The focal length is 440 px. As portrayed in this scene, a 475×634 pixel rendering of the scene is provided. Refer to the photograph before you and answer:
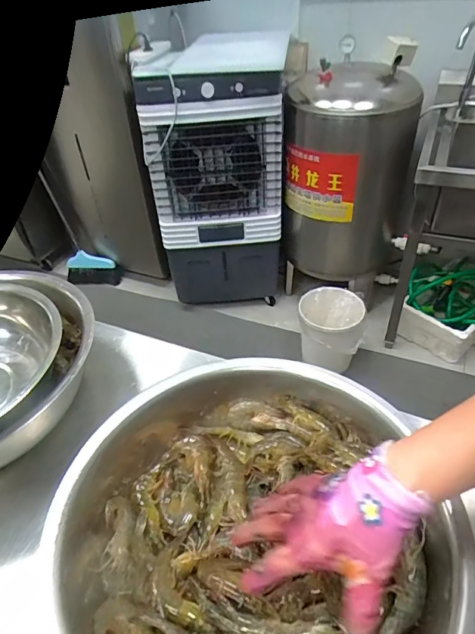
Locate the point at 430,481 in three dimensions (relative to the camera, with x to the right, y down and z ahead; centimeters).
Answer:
(14.4, 12.3, 32.6)

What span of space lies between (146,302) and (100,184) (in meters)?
0.547

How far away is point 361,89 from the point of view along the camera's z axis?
1390 mm

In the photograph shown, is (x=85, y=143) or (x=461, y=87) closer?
(x=461, y=87)

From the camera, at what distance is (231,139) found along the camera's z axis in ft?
4.875

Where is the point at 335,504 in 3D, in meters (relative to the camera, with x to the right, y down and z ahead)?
(0.079, 0.151, 0.353)

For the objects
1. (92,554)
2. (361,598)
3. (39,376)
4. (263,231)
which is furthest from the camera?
(263,231)

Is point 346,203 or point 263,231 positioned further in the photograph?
point 263,231

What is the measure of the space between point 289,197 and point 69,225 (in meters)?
1.095

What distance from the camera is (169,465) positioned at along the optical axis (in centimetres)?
52.8

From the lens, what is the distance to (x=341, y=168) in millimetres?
1429

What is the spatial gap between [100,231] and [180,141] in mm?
732

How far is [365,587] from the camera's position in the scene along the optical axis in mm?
334

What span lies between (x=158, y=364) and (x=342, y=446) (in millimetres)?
330

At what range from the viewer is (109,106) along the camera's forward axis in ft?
5.184

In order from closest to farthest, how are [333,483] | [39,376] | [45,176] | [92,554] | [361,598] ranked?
[361,598]
[333,483]
[92,554]
[39,376]
[45,176]

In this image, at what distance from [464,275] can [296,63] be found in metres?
1.024

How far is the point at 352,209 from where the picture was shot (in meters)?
1.552

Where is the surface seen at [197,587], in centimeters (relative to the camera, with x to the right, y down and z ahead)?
(-3.8, 26.2, 42.2)

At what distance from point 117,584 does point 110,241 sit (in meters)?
1.785

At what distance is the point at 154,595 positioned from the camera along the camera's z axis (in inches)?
16.55

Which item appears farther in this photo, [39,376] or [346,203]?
[346,203]

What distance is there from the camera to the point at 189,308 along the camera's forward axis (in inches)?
77.03
